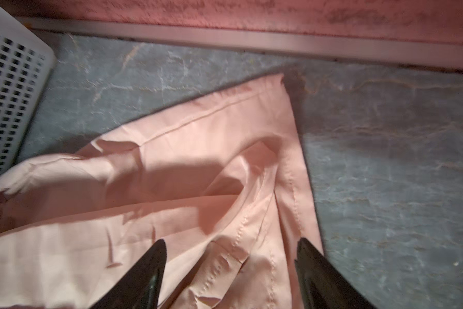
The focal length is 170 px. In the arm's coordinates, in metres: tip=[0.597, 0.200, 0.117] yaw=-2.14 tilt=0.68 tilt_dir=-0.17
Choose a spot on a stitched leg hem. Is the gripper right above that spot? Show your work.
Stitched leg hem: at (297, 188)
Where the gripper would land: (249, 220)
Offset right in the image ≈ 0.045 m
Offset up in the image ≈ 0.026 m
Image right, in the arm's axes = (cos(yaw), sin(yaw)) = (cos(-2.14), sin(-2.14)) = (-0.539, -0.842)
Image up, in the arm's axes = (-sin(yaw), cos(yaw)) = (0.842, -0.539)
Move = offset right * image right + offset up * image up = 0.045 * (-0.539, -0.842) + 0.026 * (0.842, -0.539) = (-0.002, -0.052) m
New position = tip + move = (0.597, 0.200) + (-0.002, -0.052) = (0.595, 0.148) m
Distance to move = sqrt((-0.002)^2 + (-0.052)^2) = 0.052 m
Lined up (within 0.02 m)? 0.052 >= 0.02, so no
